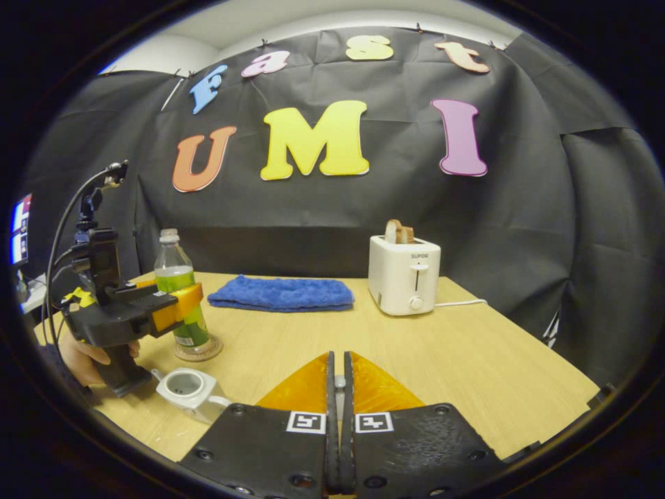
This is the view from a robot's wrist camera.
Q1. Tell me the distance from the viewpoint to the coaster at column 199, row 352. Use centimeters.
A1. 26.8 cm

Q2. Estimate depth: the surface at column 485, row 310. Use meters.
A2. 0.401 m

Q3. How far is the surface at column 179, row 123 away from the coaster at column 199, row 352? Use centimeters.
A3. 112.1 cm

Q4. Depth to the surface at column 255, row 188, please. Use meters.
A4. 0.674 m

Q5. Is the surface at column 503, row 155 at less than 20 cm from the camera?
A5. no

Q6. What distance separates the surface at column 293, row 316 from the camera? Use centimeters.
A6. 44.4 cm

